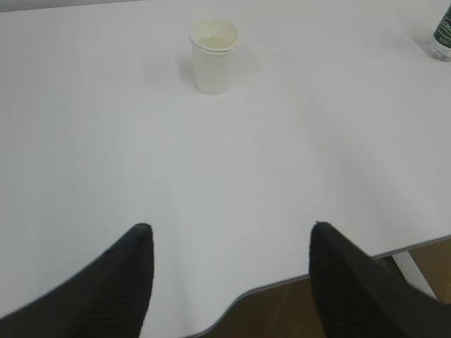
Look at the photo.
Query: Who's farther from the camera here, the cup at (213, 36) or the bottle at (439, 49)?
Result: the bottle
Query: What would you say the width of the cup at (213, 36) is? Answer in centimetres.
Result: 5.1 cm
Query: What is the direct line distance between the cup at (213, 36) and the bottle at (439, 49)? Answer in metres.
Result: 0.392 m
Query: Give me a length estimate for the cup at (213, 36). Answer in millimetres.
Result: 103 mm
